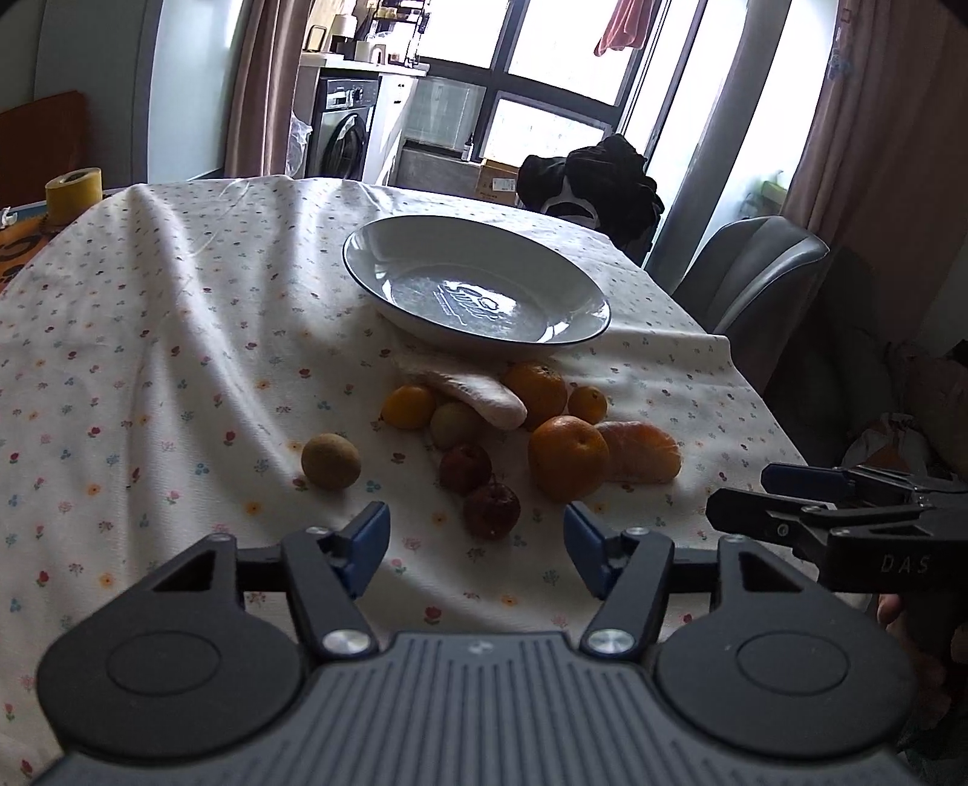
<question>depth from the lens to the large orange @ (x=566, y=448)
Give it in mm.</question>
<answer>Somewhere near 213 mm.</answer>
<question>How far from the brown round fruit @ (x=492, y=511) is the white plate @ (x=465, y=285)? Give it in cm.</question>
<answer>Best guess: 22.9 cm.</answer>
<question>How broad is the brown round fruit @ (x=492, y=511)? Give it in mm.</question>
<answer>25 mm or so.</answer>
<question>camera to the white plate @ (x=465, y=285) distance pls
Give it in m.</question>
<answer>0.371 m.</answer>
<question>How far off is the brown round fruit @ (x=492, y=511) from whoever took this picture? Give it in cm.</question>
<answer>The brown round fruit @ (x=492, y=511) sits about 19.6 cm away.</answer>
